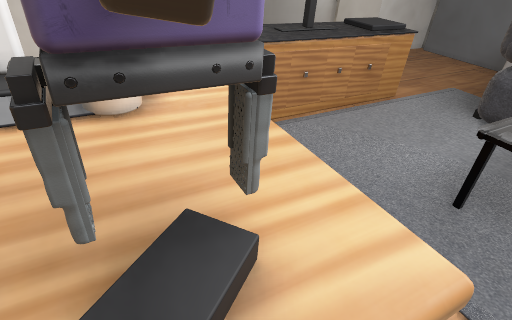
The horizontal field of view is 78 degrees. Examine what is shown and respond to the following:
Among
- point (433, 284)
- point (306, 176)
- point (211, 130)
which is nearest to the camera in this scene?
point (433, 284)

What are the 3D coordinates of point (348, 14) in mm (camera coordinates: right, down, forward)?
(1023, -1609, 3472)

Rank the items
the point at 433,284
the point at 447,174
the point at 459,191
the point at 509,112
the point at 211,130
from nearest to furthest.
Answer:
the point at 433,284 → the point at 211,130 → the point at 459,191 → the point at 447,174 → the point at 509,112

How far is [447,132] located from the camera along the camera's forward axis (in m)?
2.179

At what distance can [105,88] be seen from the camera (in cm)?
12.9

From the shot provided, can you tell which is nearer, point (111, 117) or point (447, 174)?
point (111, 117)

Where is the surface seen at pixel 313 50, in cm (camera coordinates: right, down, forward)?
(37.7, -71.8, 205.8)

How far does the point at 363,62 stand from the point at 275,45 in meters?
0.803

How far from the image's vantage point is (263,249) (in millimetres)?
256

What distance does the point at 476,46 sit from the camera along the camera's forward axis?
380.5 centimetres

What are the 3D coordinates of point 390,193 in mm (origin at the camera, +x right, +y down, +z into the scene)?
(665, 166, 1553)

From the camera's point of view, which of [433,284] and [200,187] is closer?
[433,284]

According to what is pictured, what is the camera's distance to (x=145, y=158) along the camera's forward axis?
0.357m

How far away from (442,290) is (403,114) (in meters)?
2.420

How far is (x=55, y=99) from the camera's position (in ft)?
0.402

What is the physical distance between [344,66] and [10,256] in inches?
90.99

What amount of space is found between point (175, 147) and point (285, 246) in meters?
0.192

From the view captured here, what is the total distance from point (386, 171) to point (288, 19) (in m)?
2.197

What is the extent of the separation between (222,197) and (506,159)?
2236mm

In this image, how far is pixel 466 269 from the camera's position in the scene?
1.186 meters

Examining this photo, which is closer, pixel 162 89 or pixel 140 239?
pixel 162 89

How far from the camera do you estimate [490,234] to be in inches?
53.27

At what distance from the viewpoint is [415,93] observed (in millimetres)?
2859
